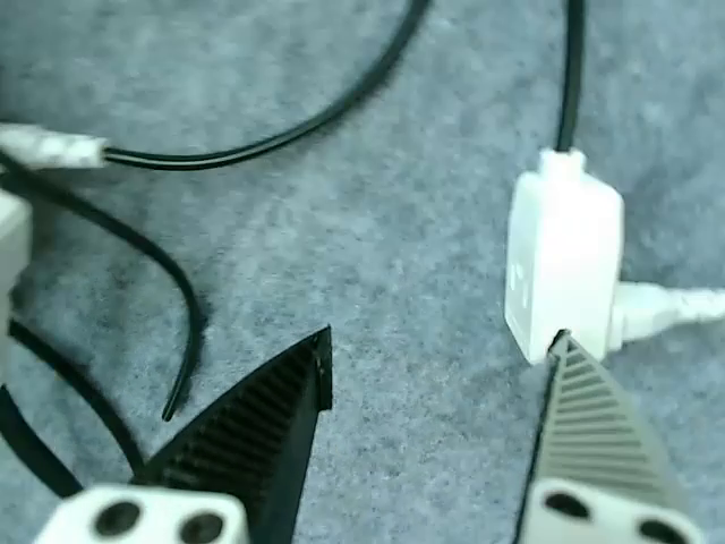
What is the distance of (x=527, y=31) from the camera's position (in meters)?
0.128

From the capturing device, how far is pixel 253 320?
0.164m

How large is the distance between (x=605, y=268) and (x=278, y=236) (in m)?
0.089

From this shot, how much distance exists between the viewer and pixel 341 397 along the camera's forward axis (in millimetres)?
176

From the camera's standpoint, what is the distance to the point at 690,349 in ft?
0.543

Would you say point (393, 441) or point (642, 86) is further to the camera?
point (393, 441)

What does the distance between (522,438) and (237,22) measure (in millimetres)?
159

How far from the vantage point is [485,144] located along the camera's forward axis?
0.454 ft

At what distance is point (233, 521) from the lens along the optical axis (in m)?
0.071

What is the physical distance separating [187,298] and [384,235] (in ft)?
0.212

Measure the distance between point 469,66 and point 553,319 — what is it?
0.068 metres

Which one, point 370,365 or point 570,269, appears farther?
point 370,365

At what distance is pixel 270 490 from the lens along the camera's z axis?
0.271 ft

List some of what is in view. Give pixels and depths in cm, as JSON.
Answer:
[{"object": "white block", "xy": [563, 266], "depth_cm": 12.5}]

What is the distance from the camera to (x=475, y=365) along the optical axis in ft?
0.554

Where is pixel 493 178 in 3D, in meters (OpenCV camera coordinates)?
(0.036, -0.026, 0.142)

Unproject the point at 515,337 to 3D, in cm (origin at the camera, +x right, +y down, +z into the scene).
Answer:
(4.4, 1.9, 14.7)

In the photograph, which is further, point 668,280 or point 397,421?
point 397,421
